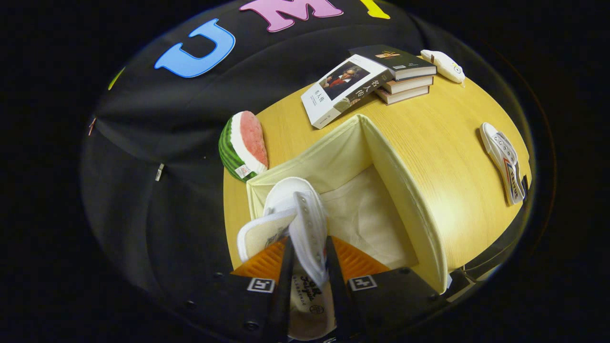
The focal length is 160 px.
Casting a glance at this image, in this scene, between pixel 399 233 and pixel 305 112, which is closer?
pixel 399 233

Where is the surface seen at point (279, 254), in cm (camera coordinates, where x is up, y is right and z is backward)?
(-7.1, -2.5, -11.0)

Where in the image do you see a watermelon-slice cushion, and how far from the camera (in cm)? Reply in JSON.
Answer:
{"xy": [243, 145], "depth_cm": 39.5}

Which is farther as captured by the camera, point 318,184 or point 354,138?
point 318,184

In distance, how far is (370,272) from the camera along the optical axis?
0.255ft

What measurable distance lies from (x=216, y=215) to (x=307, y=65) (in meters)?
0.995

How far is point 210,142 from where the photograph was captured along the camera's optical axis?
672 mm

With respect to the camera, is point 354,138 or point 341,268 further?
point 354,138

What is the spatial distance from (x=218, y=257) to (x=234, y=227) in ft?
1.484

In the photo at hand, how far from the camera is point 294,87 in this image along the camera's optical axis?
56.7 cm

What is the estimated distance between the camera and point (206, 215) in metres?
0.731

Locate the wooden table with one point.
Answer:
(452,119)

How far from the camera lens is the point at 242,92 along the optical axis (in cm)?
51.8

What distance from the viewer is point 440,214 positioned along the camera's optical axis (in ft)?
0.748

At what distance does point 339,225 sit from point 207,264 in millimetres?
798

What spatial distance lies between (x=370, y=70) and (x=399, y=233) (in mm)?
428

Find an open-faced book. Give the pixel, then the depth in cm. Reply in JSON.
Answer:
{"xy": [345, 88], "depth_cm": 32.4}

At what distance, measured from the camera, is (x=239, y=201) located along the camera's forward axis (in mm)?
486

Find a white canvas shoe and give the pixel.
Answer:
(298, 214)

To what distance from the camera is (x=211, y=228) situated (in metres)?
0.716

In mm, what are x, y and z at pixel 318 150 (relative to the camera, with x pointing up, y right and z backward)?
(44, 12, -214)

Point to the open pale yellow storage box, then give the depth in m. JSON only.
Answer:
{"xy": [419, 200], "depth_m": 0.125}
